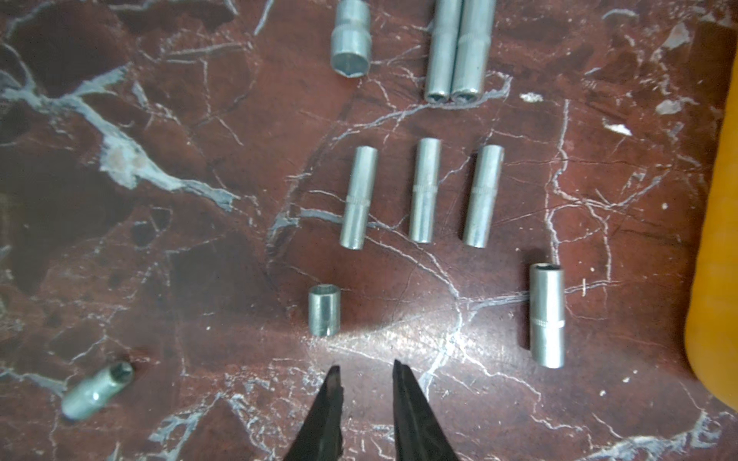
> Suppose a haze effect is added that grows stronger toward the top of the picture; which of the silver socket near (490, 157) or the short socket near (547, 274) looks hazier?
The silver socket.
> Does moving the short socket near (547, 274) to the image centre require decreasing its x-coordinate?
Yes.
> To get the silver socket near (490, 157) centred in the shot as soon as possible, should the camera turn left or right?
Right.
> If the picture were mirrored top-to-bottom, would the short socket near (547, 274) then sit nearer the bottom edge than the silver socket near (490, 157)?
No.
